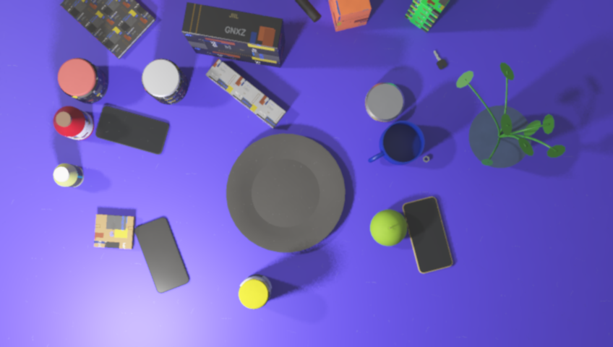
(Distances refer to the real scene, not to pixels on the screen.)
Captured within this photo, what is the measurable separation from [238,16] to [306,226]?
1.705ft

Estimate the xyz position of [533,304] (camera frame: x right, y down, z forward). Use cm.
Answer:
(49.7, 28.7, 245.0)

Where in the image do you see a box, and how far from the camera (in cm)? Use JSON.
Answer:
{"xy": [114, 231], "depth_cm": 242.4}

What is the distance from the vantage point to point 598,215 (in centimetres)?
245.7

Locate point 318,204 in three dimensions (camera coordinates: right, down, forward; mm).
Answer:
(26, 67, 2451)

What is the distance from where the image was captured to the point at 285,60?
2.466m

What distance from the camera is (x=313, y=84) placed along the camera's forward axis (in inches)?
97.02

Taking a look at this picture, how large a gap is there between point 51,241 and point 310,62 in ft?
2.260

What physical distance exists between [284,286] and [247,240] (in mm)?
129

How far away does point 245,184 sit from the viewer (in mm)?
2447

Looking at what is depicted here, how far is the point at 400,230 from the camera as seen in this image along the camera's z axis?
93.94 inches

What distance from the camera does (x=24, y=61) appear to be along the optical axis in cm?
246.4

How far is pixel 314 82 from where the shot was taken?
8.086 ft

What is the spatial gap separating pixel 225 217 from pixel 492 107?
624 mm

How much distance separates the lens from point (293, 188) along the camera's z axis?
2452 mm
